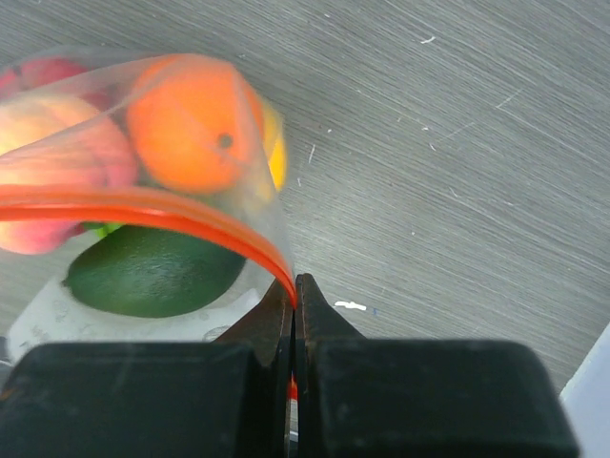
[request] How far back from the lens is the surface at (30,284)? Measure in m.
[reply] 0.33 m from the camera.
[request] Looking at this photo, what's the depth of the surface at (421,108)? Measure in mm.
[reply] 328 mm.
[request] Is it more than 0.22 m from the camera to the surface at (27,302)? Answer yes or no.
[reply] Yes.
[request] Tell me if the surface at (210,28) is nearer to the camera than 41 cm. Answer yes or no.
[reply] Yes.
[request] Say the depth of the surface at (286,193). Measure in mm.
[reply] It's 333 mm away.
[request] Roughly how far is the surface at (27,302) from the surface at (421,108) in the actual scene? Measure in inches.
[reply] ~15 in
